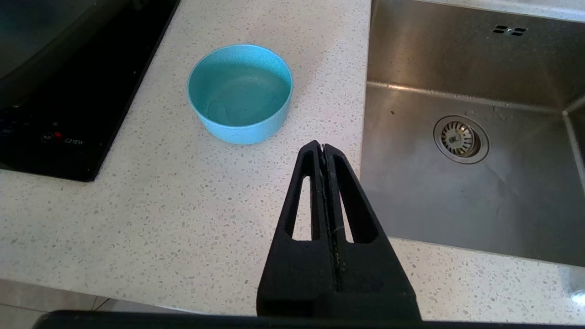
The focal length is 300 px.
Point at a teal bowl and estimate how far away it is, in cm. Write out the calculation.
Pixel: (240, 93)
Edges: (229, 142), (248, 44)
Apparent size = √((248 - 229)² + (142 - 44)²) = 100 px
Physical size ≈ 11.1 cm
Depth = focal length × physical size / apparent size = 300 × 11.1 / 100 = 33.3 cm
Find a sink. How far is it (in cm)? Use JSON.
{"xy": [461, 137], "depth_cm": 47.9}
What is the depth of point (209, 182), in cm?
31.0
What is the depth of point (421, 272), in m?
0.281
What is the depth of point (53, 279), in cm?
26.7
